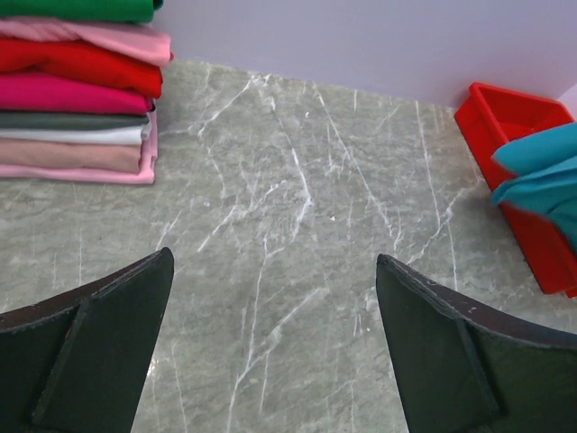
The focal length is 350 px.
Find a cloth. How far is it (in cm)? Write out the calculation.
Location: (78, 60)
Opposite edges: (78, 79), (84, 42)
Size in the image = sqrt((84 - 78)^2 + (79 - 42)^2) = 37 px
Real size: about 3.5 cm
Distance from the camera = focal length * real size / size in the image = 350 * 3.5 / 37 = 33.1 cm
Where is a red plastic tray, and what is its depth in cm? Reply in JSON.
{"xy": [485, 108], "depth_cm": 66.7}
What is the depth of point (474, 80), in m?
0.719
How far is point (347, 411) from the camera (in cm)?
38.2
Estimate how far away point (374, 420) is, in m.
0.387
